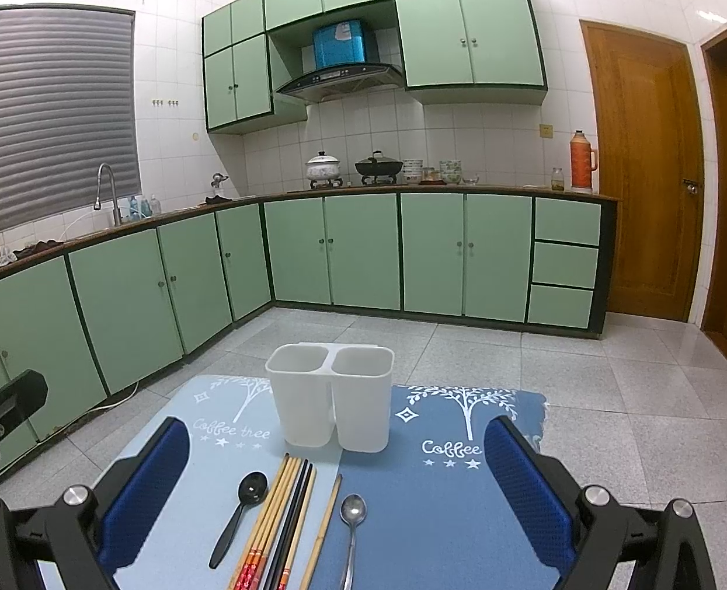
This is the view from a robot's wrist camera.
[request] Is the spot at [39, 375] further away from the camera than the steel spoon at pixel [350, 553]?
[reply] Nope.
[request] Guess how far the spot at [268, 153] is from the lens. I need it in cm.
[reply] Somewhere near 272.4 cm.
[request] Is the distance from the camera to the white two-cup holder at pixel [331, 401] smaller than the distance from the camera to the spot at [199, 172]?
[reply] Yep.
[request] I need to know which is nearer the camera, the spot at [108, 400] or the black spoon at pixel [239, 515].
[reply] That's the black spoon at pixel [239, 515].
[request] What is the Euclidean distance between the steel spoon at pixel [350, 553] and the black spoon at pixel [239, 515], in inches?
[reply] Around 5.1 in, point to point.
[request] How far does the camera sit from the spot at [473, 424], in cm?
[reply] Estimated at 46.6 cm.
